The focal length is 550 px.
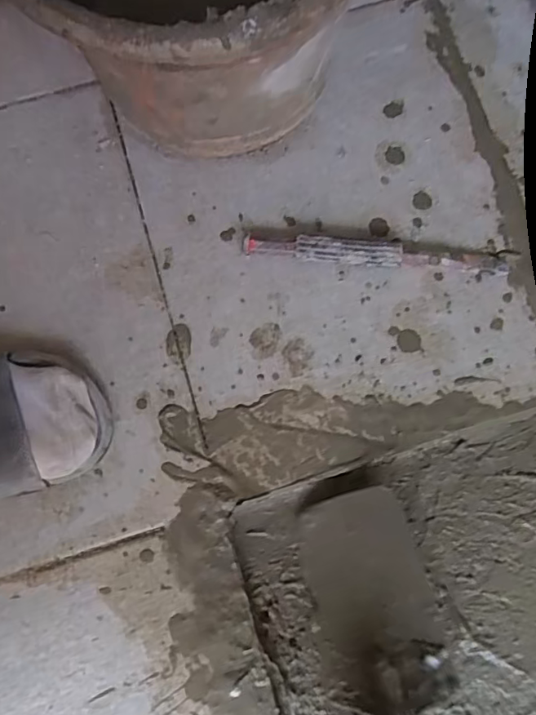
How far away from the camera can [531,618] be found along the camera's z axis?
395 mm

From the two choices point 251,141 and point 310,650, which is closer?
point 310,650

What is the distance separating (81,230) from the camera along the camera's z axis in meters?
0.468

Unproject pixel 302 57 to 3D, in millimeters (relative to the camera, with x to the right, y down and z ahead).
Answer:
(23, -199, 368)

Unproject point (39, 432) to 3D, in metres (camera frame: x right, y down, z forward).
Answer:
(-0.161, 0.053, 0.388)

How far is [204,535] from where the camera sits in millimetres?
406

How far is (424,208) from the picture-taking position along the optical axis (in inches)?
18.47

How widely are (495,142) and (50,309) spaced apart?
402 mm

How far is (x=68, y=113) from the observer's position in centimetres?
50.0

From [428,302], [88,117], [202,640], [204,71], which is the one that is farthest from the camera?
[88,117]

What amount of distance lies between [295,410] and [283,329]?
6.6cm

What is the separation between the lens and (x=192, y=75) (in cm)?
34.2

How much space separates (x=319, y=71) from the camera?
1.356ft

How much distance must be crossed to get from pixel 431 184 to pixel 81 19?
29.9 cm

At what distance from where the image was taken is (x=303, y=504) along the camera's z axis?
418 millimetres

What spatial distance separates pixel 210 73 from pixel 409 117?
217mm

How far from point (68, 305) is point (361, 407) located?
0.823 feet

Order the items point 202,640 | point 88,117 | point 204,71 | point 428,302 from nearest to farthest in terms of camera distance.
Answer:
point 204,71, point 202,640, point 428,302, point 88,117

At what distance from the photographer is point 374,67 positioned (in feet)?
1.637

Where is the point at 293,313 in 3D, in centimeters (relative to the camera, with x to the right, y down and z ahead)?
(2.0, -3.6, 44.6)

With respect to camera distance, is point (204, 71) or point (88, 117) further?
point (88, 117)

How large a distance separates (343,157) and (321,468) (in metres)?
0.263

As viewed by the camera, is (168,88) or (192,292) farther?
(192,292)
